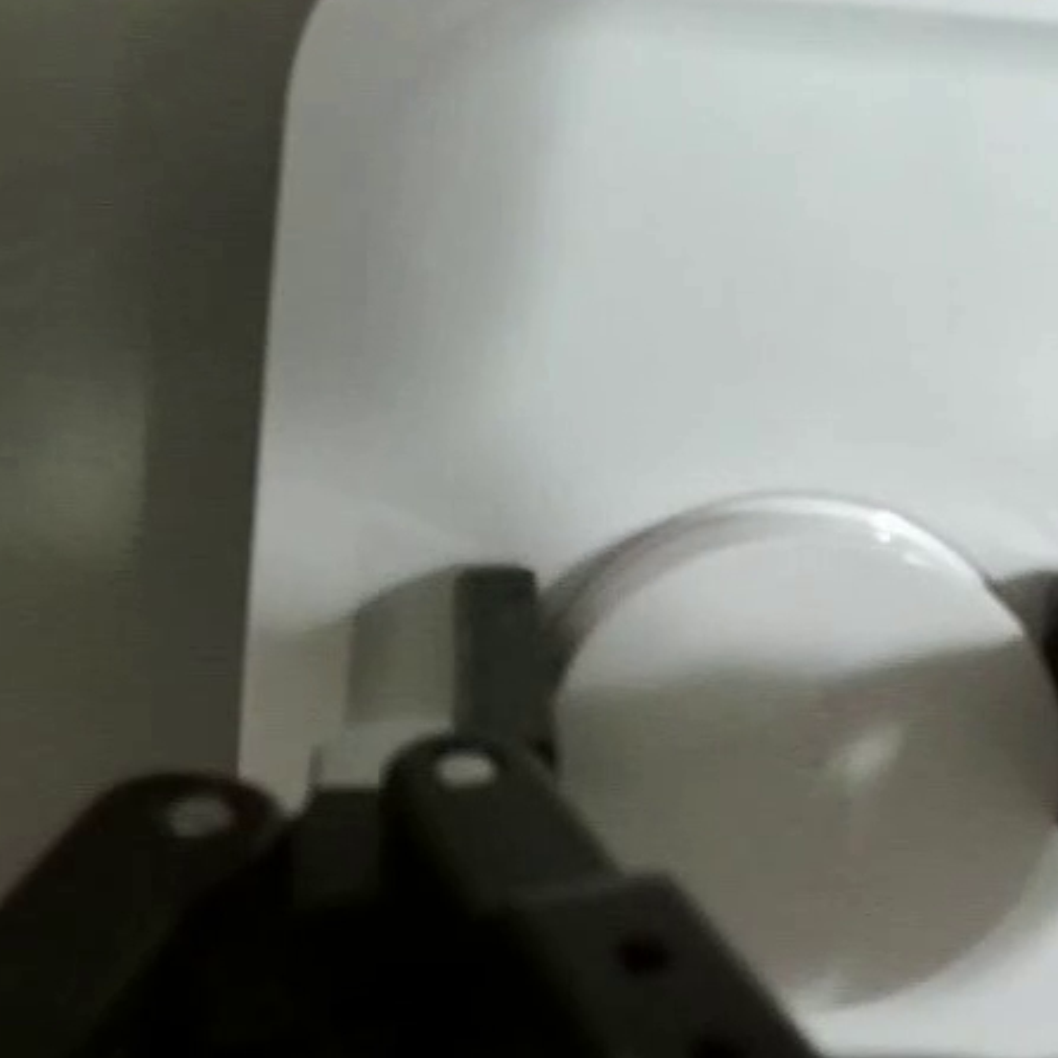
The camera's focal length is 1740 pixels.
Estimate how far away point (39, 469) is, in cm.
19.9
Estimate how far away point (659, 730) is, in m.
0.17
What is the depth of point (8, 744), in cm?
20.9
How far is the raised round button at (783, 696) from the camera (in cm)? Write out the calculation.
True size: about 5.4 cm
Endpoints: (652, 528), (975, 942)
Apparent size = sqrt((975 - 652)^2 + (942 - 528)^2) = 525 px
Distance from the camera = focal length * true size / apparent size = 1740 * 5.4 / 525 = 17.9 cm
